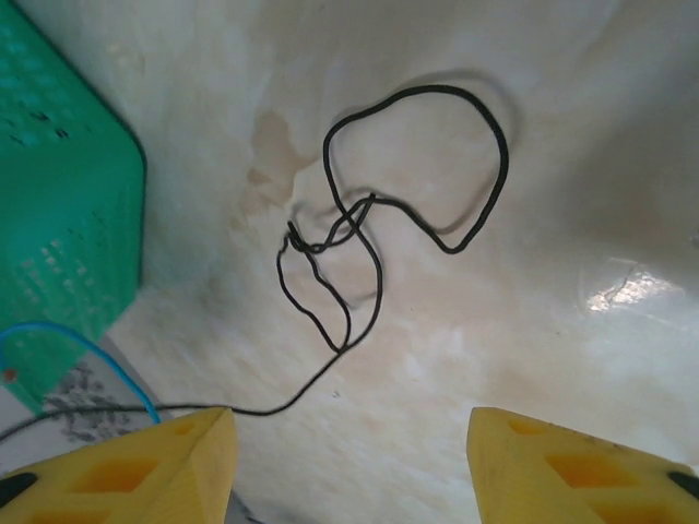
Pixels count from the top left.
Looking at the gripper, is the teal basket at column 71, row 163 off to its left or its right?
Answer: left
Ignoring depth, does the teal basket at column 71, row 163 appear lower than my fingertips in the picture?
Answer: no
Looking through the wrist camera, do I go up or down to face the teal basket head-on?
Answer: up
